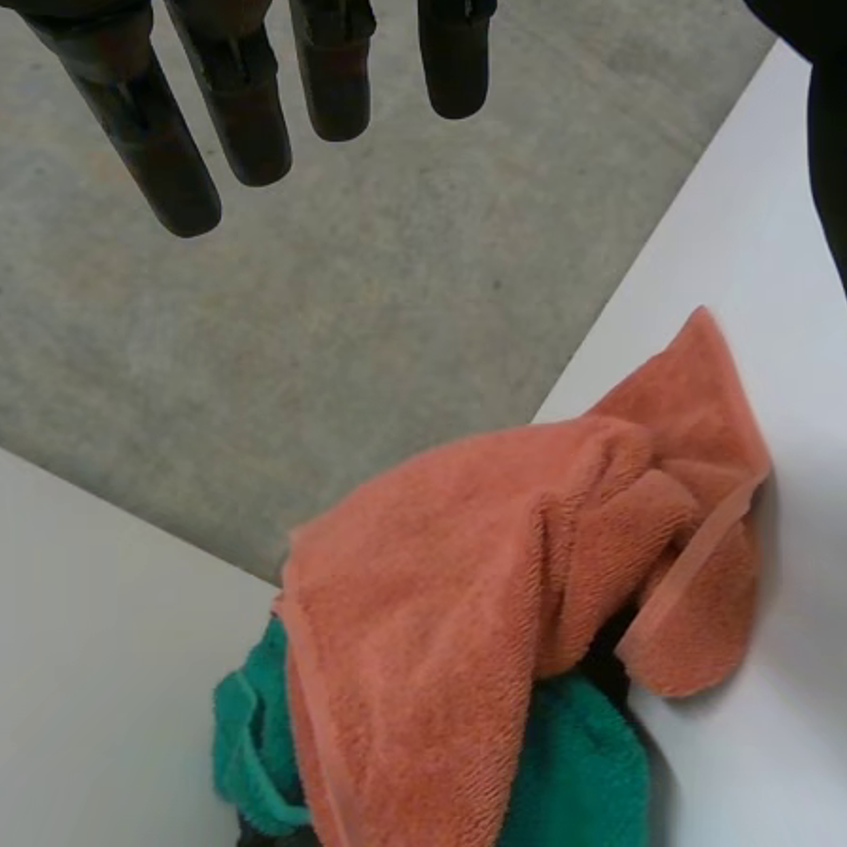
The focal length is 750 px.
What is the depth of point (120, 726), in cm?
47.3
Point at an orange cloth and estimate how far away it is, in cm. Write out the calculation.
Position in the image: (481, 604)
Opposite edges: (294, 733), (752, 495)
Size in the image = √((752 − 294)² + (733 − 495)²) = 516 px
True size ≈ 22.0 cm
Distance from the camera = focal length × true size / size in the image = 750 × 22.0 / 516 = 32.0 cm
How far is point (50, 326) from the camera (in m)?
0.648
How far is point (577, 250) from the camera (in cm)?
69.7
